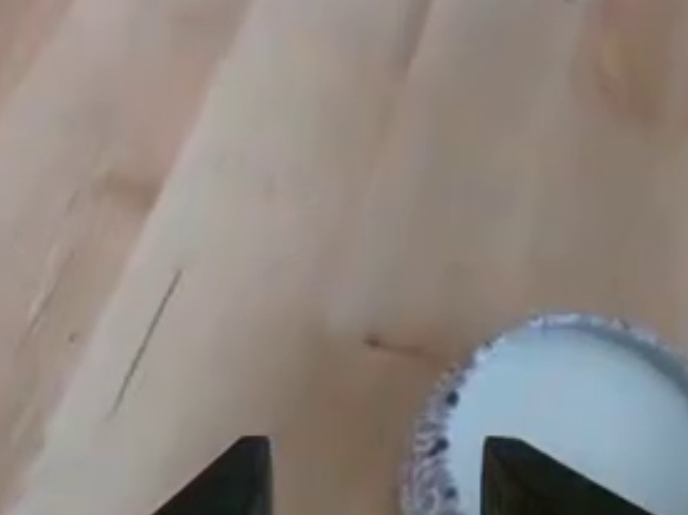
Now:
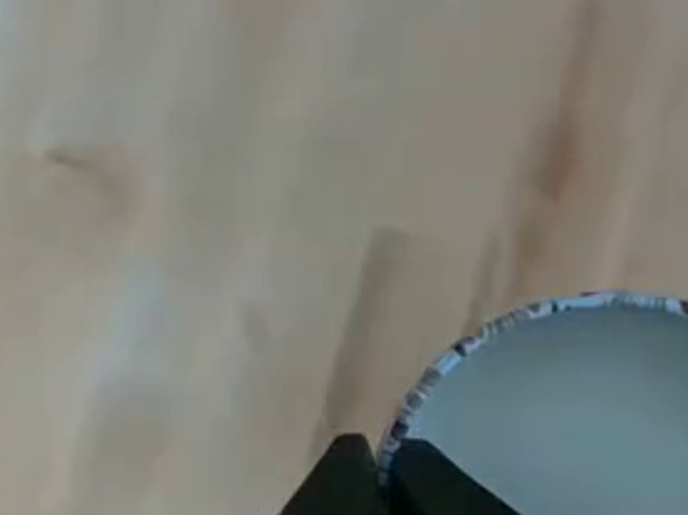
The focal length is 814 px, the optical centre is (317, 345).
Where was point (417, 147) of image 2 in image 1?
out of view
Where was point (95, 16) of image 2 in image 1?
[420, 161]
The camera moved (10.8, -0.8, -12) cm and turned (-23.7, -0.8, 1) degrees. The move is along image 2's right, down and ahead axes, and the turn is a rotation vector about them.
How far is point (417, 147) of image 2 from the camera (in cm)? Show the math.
Match in image 1: out of view, so can't triangulate
Depth by eye ≈ 30.5 cm
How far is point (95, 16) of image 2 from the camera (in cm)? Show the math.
Match in image 1: (420, 161)
Lens distortion: small
Corrected for the turn = (420, 161) rotated by (23.7, 0.8, -1) degrees = (448, -259)
Disparity in x = 448 − 95 = 353 px
Pixels from centre = 448 − 317 = 131 px
Depth = (focal length × move right − pixels from centre × move ahead) ÷ disparity = (814 × 10.8 − 131 × (-12)) ÷ 353 = (8791.2 − (-1572)) ÷ 353 = 10363.2 ÷ 353 = 29.4 cm
